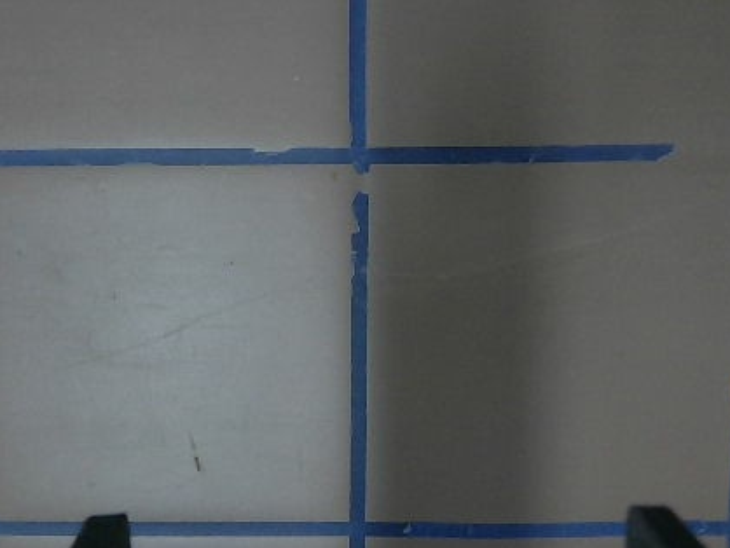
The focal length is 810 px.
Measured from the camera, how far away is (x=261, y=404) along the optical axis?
51.2cm

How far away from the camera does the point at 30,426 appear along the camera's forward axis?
50.8 centimetres

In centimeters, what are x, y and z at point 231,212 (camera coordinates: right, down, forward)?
(-8.1, -3.8, 48.6)

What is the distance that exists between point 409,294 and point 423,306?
1.2 cm

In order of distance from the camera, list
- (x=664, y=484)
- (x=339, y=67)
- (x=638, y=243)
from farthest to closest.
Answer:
(x=664, y=484)
(x=638, y=243)
(x=339, y=67)

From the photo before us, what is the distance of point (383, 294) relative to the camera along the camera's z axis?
50.1cm

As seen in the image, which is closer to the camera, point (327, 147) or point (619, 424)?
point (327, 147)

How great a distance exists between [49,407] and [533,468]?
0.31 metres

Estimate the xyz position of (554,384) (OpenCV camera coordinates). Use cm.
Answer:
(11.8, 6.9, 51.8)

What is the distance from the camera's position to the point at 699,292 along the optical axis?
1.674 ft

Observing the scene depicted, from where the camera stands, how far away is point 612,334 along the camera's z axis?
0.51 meters

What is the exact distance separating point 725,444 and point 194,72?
402mm

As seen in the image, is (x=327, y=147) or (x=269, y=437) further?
(x=269, y=437)

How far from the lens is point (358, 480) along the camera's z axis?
525 mm

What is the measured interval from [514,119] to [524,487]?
0.765 ft

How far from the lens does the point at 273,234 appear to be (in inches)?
19.30

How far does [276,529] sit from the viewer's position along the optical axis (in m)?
0.53

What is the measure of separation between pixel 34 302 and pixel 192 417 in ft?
0.40

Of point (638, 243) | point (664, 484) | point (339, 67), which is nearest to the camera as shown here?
point (339, 67)

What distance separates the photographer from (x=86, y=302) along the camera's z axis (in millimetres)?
494

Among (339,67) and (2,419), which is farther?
(2,419)

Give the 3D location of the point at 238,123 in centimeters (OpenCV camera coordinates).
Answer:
(-7.5, -9.0, 47.5)

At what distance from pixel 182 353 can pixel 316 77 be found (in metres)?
0.19
